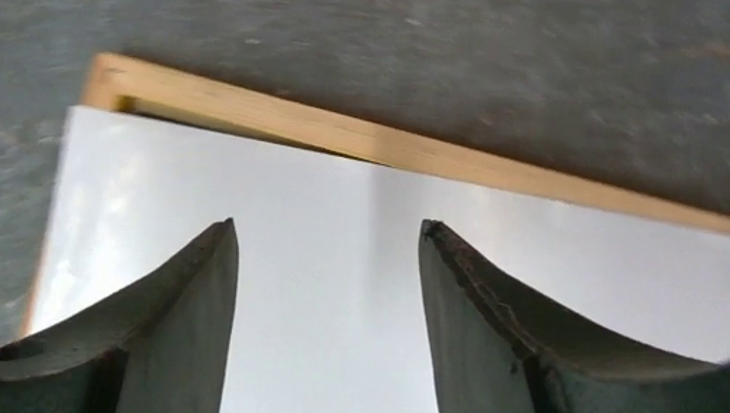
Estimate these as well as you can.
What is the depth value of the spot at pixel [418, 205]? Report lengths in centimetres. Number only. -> 26.3
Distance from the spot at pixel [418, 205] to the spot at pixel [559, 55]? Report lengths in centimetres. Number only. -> 8.9
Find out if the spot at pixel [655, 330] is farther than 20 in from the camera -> no
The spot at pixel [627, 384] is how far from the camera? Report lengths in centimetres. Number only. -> 4.6
